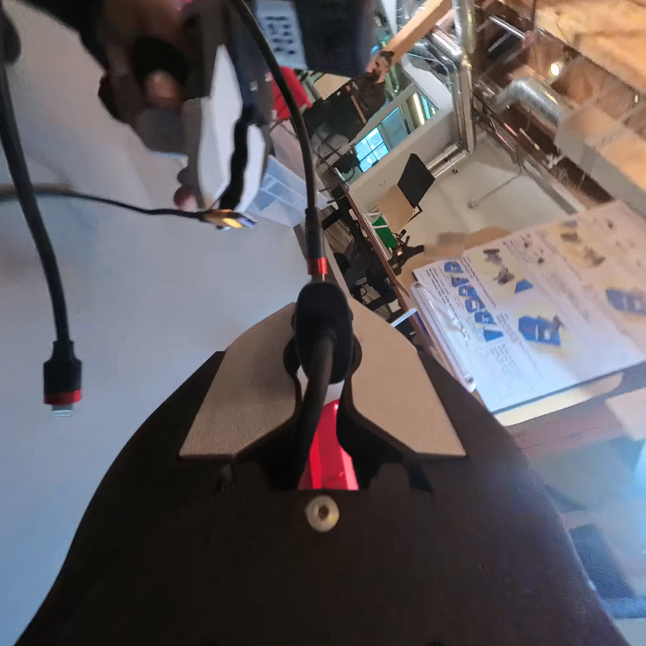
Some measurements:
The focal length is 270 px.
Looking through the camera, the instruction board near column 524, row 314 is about 47 cm away.
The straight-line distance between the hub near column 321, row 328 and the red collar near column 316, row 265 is 3 cm.
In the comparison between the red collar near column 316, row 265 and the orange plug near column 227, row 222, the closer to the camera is the red collar.
